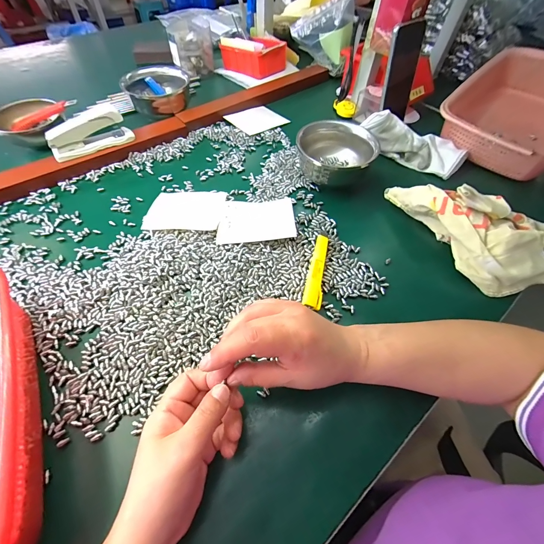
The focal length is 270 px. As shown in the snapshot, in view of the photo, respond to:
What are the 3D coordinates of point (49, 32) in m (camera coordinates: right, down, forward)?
(-1.562, -1.685, 1.903)

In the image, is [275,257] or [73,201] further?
[73,201]

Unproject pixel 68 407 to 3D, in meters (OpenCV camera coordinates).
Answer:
(-0.197, 0.131, 0.262)

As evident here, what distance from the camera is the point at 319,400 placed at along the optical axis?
27.2 centimetres

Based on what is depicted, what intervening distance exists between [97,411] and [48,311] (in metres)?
0.14

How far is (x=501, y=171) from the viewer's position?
0.48m

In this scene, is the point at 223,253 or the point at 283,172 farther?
the point at 283,172

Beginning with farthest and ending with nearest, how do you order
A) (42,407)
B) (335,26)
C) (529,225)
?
(335,26) → (529,225) → (42,407)

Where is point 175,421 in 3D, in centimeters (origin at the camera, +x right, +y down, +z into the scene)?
(-7.6, 11.7, 21.1)

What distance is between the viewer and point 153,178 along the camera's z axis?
45.9 centimetres

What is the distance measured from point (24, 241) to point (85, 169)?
161mm

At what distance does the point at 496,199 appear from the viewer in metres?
0.35

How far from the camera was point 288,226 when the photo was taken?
14.83 inches

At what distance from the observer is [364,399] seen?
0.27m

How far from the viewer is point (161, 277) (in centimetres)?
33.9

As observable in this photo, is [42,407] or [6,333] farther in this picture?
[42,407]

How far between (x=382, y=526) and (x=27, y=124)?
30.22 inches

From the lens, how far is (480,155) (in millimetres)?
479

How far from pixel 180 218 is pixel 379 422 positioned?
35.7 centimetres

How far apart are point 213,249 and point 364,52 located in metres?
0.49

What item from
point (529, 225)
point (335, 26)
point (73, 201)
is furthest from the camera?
point (335, 26)

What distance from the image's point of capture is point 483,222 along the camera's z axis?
340mm

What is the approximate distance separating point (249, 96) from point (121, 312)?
20.59 inches
